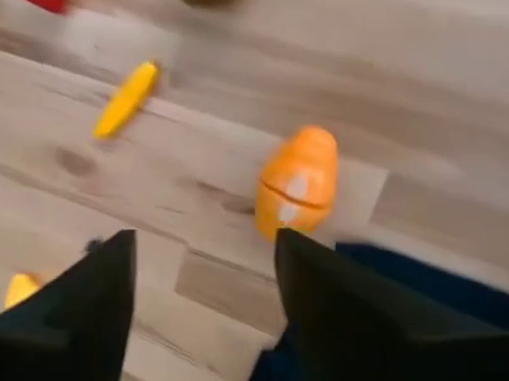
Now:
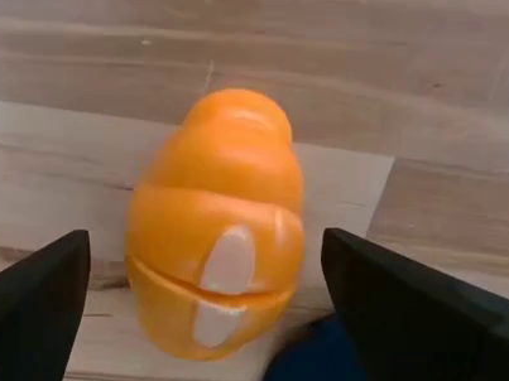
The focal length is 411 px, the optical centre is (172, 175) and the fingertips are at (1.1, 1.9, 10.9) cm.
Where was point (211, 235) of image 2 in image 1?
[293, 174]
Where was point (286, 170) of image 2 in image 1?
[330, 158]
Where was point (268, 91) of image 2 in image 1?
[334, 131]
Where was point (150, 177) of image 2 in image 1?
[274, 154]
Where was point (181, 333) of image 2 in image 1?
[273, 215]
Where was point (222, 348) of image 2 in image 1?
[289, 223]
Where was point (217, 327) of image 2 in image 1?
[289, 214]
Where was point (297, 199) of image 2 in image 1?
[331, 172]
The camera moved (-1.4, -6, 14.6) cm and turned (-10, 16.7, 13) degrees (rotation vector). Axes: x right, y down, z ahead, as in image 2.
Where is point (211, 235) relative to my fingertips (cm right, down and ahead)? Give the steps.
In image 1: (293, 174)
Lens distortion: small
Without the rotation = (293, 174) rotated by (10, -16.7, -13) degrees = (160, 90)
Parallax in y = 90 - 235 = -145 px
Pixels from centre = 90 - 175 = -85 px
Depth = (focal length * move down - pixels from centre * move ahead) / parallax = (411 * (-6) - (-85) * 14.6) / (-145) = (-2466 - (-1241)) / (-145) = -1225 / (-145) = 8.4 cm
Right of the camera = (x - centre x) * depth / focal length = (211 - 172) * 8.4 / 411 = 0.8 cm
Down from the camera = (y - centre y) * depth / focal length = (235 - 175) * 8.4 / 411 = 1.2 cm
Offset = (right, down, depth) - fingertips = (0.8, 1.2, 8.4) - (1.1, 1.9, 10.9) = (-0.3, -0.7, -2.5) cm
Between the fingers? maybe
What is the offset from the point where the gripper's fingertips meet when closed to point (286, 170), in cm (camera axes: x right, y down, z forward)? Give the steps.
In image 1: (330, 158)
Lens distortion: small
Without the rotation = (330, 158) rotated by (10, -16.7, -13) degrees = (191, 67)
Parallax in y = 67 - 170 = -103 px
Pixels from centre = 67 - 175 = -108 px
Depth = (focal length * move down - pixels from centre * move ahead) / parallax = (411 * (-6) - (-108) * 14.6) / (-103) = (-2466 - (-1576.8)) / (-103) = -889.2 / (-103) = 8.6 cm
Right of the camera = (x - centre x) * depth / focal length = (286 - 172) * 8.6 / 411 = 2.4 cm
Down from the camera = (y - centre y) * depth / focal length = (170 - 175) * 8.6 / 411 = -0.1 cm
Offset = (right, down, depth) - fingertips = (2.4, -0.1, 8.6) - (1.1, 1.9, 10.9) = (1.3, -2.0, -2.3) cm
Between the fingers? no
